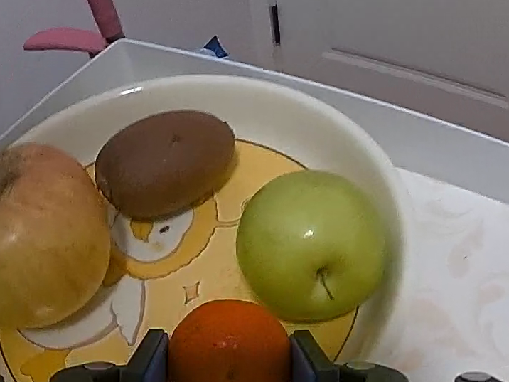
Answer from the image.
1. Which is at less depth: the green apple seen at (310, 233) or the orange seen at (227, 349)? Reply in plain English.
Should be the orange.
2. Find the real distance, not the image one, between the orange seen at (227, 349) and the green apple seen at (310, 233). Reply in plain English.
They're about 2.4 inches apart.
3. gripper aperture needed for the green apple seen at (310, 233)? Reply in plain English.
2.0 inches wide.
